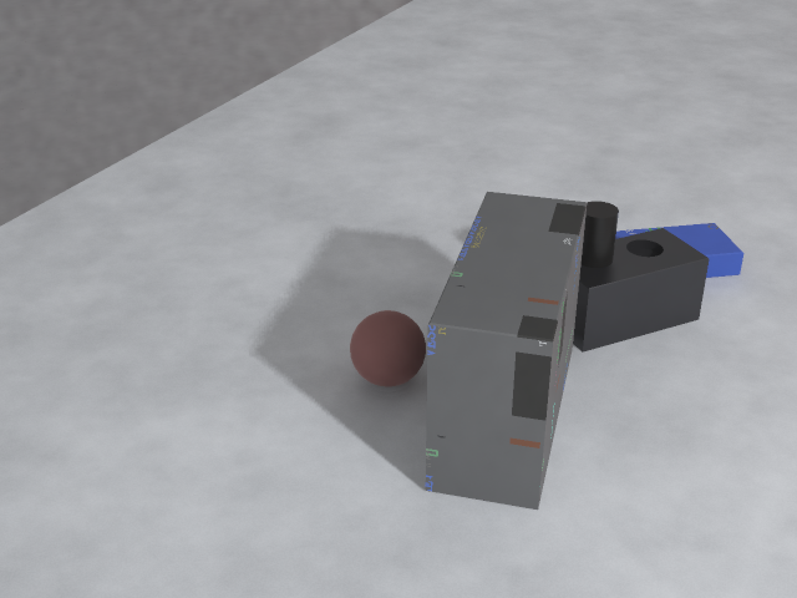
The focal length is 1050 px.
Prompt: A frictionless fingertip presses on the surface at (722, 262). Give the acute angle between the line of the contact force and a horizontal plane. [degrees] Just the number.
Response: 0

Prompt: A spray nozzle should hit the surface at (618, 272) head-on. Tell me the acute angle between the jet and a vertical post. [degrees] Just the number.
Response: 0

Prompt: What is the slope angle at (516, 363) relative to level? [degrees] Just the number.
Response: 90

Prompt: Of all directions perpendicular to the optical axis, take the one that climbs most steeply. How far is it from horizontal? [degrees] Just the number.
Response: 59

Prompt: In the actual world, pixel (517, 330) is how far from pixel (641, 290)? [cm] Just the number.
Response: 18.4

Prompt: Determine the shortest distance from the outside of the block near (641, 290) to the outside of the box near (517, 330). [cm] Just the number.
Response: 0.5

